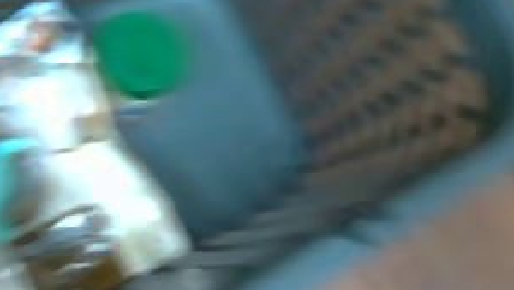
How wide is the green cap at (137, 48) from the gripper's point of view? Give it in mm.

68 millimeters.

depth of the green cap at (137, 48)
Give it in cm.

41.8 centimeters.

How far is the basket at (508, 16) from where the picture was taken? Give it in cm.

31.8 centimeters.

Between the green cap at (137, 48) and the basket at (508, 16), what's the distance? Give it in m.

0.255 meters.

